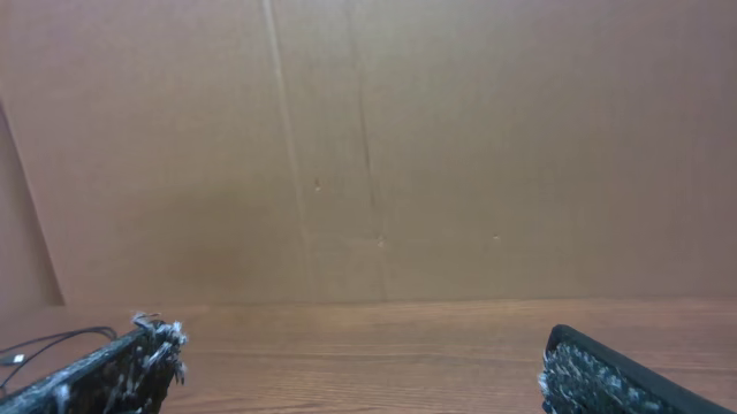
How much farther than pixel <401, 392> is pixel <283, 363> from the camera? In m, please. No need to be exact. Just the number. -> 0.10
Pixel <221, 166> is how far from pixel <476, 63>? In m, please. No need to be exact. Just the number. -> 0.48
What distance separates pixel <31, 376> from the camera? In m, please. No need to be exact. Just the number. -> 0.61
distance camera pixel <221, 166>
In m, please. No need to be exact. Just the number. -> 0.71
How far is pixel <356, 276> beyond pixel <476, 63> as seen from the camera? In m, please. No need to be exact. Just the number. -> 0.14
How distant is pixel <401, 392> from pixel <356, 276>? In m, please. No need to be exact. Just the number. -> 0.27
